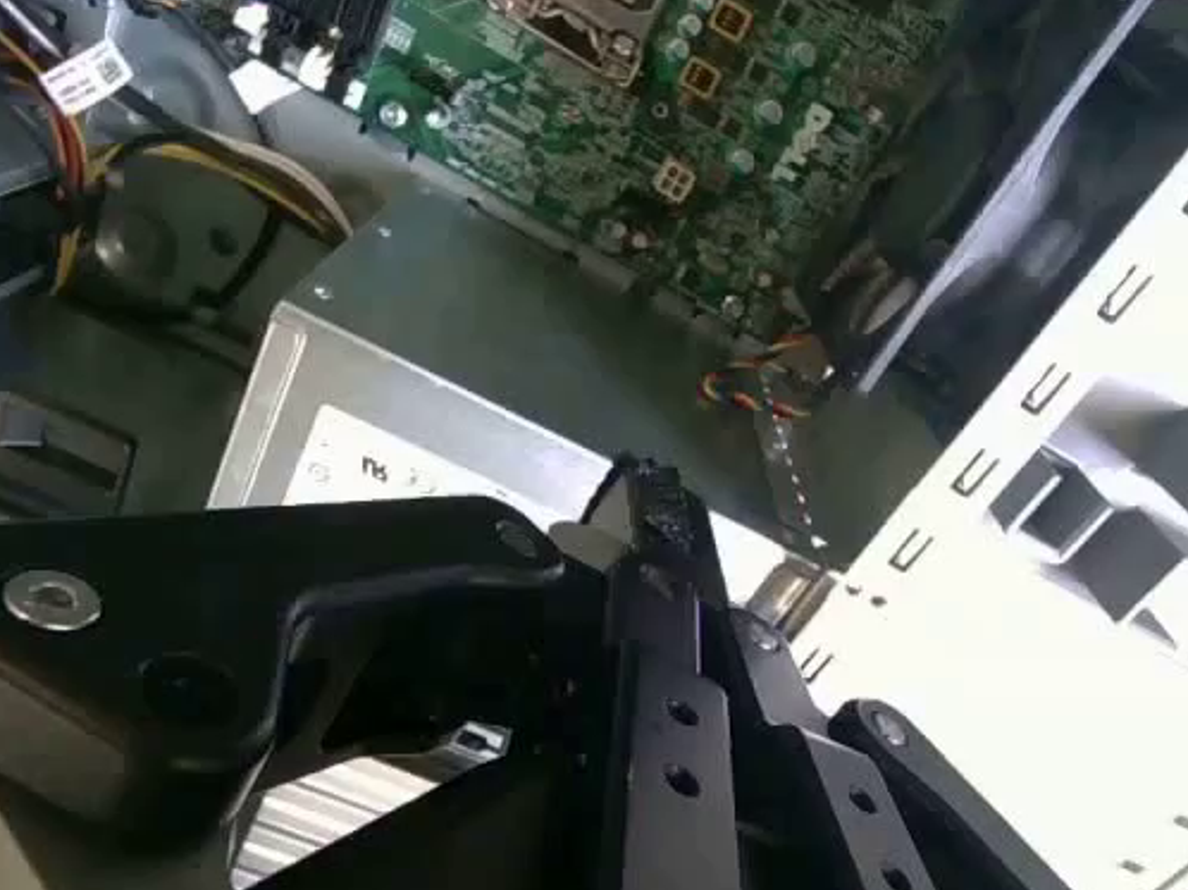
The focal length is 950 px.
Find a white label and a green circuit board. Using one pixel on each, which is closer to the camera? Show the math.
White label: at (99, 72), depth ≈ 28.4 cm
Green circuit board: at (702, 170), depth ≈ 31.9 cm
Compare the depths: 28.4 < 31.9
Answer: white label
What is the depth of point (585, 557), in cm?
12.8
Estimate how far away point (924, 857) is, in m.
0.104
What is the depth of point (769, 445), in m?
0.282
